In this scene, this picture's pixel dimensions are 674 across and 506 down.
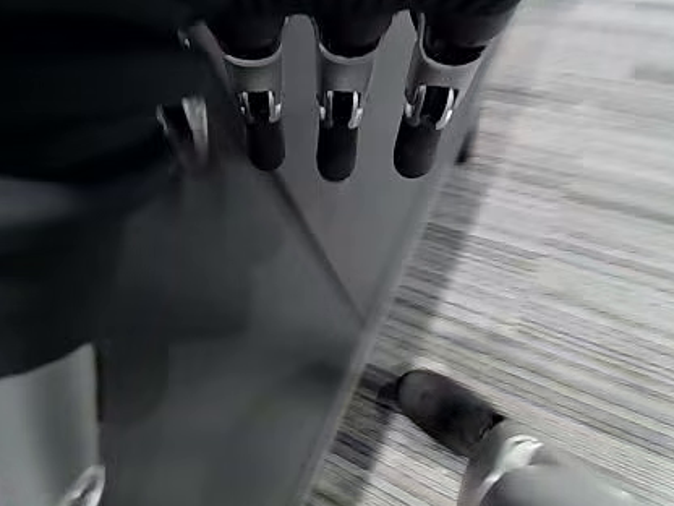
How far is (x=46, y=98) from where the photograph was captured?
0.049 meters

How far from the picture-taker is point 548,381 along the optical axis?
0.602 m

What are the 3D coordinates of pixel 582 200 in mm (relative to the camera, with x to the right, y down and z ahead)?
(318, -67, 697)

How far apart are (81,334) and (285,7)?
0.055 m

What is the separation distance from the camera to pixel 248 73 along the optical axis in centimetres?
13.8

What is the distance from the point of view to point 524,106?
0.783 m

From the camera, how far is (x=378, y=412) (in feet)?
2.045

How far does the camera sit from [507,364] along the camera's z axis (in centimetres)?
62.0

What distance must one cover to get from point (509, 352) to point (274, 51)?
1.859ft

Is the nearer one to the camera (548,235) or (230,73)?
(230,73)

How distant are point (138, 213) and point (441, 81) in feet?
0.306

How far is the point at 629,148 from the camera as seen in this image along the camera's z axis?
717 millimetres

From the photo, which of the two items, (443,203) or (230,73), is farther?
(443,203)

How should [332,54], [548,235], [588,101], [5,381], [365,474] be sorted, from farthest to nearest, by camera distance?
[588,101]
[548,235]
[365,474]
[332,54]
[5,381]

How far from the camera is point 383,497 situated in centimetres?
58.0

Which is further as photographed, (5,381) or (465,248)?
(465,248)

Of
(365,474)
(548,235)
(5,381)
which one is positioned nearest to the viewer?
(5,381)

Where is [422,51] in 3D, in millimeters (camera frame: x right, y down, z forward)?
(20, -48, 128)

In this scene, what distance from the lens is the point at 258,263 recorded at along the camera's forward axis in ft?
0.743

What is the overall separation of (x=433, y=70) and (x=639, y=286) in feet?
1.995

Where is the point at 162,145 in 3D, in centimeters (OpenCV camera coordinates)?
(-2.3, -1.4, 6.7)

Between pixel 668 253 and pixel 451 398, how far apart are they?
1.029ft

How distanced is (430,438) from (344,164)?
1.624ft
